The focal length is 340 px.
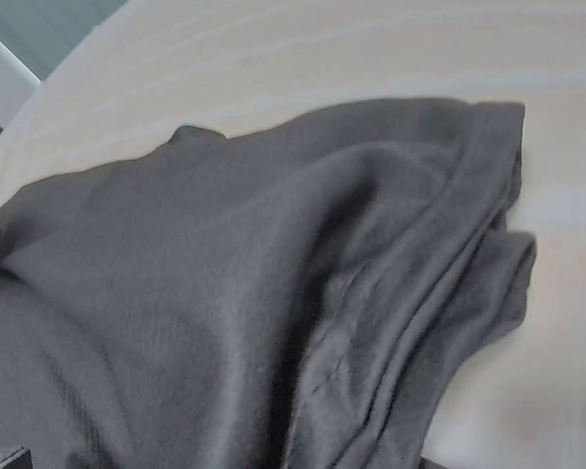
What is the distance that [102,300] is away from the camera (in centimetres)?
10.3

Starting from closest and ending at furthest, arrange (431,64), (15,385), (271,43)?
(15,385), (431,64), (271,43)

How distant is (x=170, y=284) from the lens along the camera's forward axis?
10.1 centimetres

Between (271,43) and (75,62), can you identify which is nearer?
(271,43)

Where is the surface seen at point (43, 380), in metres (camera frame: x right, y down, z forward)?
(-0.093, 0.056, 0.099)

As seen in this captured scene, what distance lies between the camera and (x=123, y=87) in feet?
1.087

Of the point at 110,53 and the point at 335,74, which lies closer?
the point at 335,74

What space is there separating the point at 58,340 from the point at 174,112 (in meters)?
0.187

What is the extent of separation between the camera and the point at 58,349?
106 mm

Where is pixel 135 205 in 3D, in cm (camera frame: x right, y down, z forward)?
(-6.7, -1.4, 13.7)

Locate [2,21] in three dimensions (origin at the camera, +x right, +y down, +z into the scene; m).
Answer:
(-1.594, -1.398, 1.400)

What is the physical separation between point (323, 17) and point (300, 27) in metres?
0.019

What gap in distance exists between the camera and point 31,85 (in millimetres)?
1724

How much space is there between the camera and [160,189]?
5.48 inches

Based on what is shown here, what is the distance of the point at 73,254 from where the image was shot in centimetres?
12.8

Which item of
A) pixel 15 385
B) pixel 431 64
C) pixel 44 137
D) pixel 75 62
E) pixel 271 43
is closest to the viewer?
pixel 15 385

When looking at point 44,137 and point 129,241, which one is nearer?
point 129,241

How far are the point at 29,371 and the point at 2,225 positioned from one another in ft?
0.453

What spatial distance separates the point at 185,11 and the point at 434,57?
1.331 feet

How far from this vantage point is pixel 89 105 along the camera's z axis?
1.147 ft

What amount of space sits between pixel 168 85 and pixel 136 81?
0.257 feet

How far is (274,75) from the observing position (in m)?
0.216
